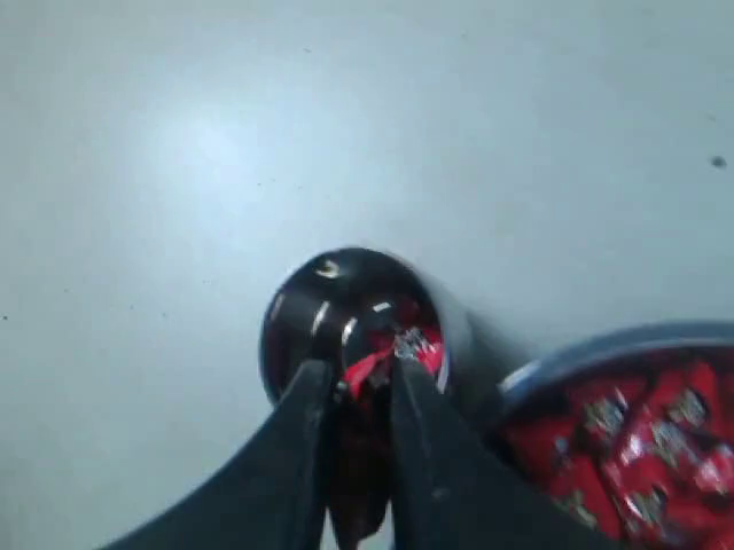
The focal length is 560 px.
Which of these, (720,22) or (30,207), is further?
(30,207)

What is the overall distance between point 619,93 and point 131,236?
25.9cm

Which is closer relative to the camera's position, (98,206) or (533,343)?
(533,343)

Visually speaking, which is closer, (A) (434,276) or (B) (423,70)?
(A) (434,276)

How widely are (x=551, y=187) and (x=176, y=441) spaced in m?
0.21

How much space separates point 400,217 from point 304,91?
0.303 ft

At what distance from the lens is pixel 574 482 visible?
0.20 metres

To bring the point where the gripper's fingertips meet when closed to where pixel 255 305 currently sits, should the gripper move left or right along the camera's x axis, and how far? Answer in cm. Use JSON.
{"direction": "left", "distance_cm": 5.5}

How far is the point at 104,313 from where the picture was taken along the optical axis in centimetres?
30.6

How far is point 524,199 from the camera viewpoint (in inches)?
10.14

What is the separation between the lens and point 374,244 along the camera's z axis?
273mm

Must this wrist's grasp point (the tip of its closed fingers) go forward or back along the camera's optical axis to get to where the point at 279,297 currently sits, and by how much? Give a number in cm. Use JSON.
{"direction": "forward", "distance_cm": 7.8}

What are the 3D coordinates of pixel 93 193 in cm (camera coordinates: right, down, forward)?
(-15.7, -3.4, 32.9)

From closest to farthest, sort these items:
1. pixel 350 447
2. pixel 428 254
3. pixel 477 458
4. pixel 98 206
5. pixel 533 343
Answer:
pixel 477 458 → pixel 350 447 → pixel 533 343 → pixel 428 254 → pixel 98 206

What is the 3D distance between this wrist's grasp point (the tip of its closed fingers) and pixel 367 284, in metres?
0.08

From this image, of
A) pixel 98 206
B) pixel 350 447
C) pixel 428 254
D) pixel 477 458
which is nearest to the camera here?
pixel 477 458

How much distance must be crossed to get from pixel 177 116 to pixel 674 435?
0.29 meters

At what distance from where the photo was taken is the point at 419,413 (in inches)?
3.63

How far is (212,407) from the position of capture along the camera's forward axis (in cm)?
27.6

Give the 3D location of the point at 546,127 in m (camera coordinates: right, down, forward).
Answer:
(0.084, -0.057, 0.263)

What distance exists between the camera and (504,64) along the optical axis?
277 millimetres

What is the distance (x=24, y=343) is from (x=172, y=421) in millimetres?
106

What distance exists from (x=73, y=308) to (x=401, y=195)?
0.19 metres

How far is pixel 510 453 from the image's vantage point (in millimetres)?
217

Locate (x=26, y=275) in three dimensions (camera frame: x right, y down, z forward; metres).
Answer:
(-0.194, 0.014, 0.328)

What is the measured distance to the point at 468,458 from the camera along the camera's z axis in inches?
3.12

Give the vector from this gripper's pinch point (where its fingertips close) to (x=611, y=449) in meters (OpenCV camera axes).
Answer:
(0.090, 0.040, 0.087)
